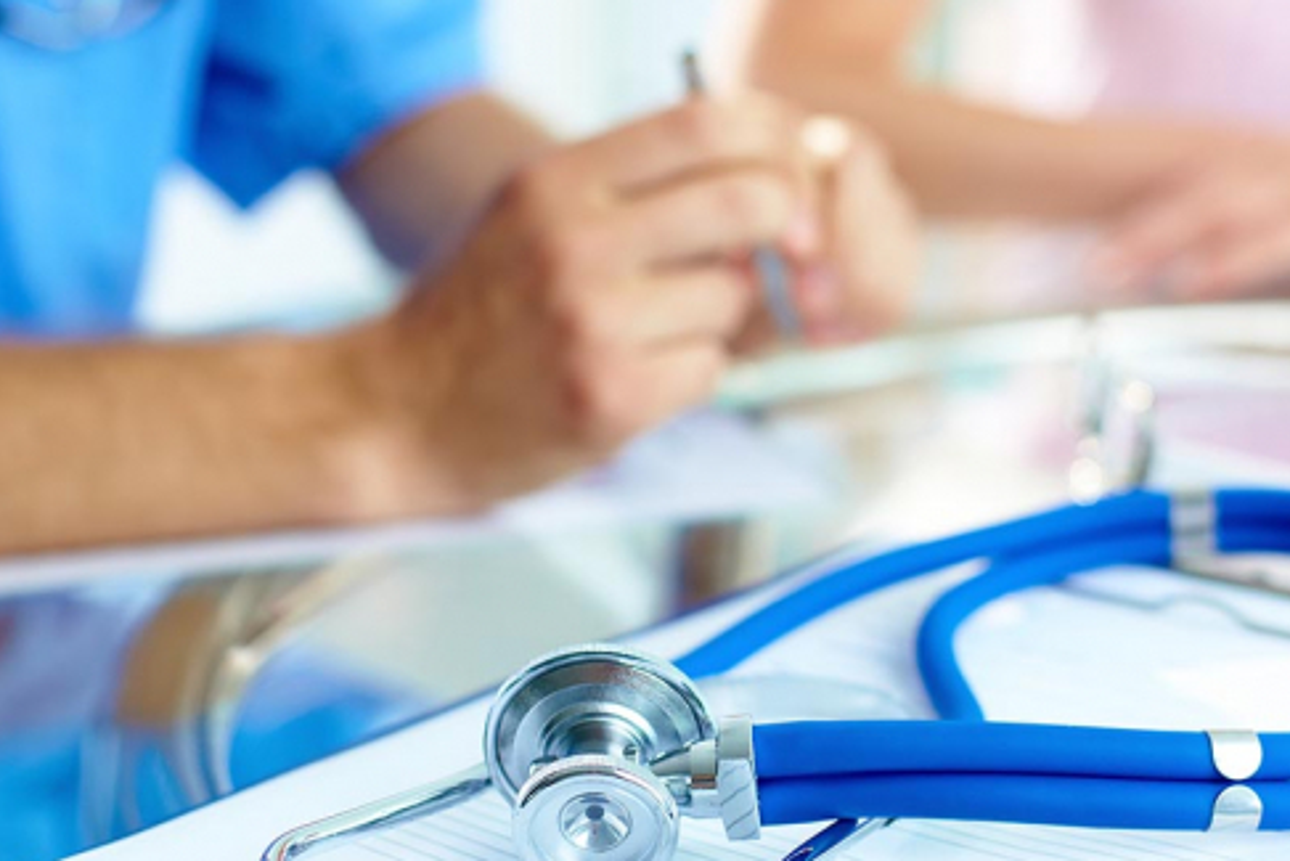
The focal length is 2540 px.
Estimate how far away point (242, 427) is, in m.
0.847
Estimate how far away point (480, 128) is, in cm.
112.2
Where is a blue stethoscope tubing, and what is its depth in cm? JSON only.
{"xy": [1180, 761], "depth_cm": 55.3}
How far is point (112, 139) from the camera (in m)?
1.072
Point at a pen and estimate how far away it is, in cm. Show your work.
Position in the image: (761, 253)
Opposite edges: (684, 51), (795, 340)
Size in pixels = sqrt((795 - 684)^2 + (340 - 51)^2) = 310 px
True size ≈ 11.0 cm
Distance from the camera = focal length * true size / size in pixels = 2540 * 11.0 / 310 = 90.1 cm
